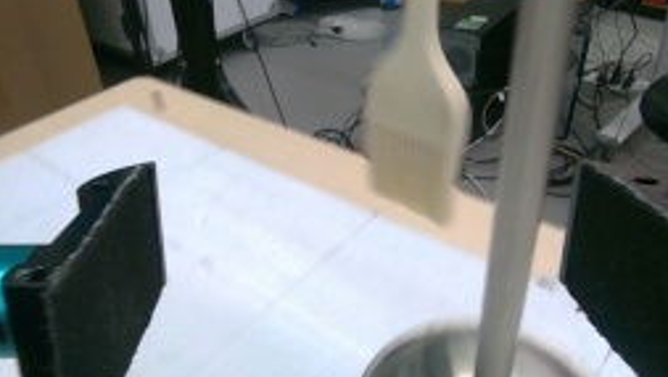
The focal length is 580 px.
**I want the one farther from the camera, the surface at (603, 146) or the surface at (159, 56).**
the surface at (159, 56)

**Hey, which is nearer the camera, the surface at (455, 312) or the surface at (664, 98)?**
the surface at (455, 312)

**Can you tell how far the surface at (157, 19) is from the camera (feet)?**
6.9 feet

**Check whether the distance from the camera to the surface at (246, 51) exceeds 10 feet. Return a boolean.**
false

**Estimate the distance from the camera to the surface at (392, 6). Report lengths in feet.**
9.4 feet

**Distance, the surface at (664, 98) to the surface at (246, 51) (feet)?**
6.0 feet

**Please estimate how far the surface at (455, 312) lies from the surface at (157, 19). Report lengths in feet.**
6.6 feet

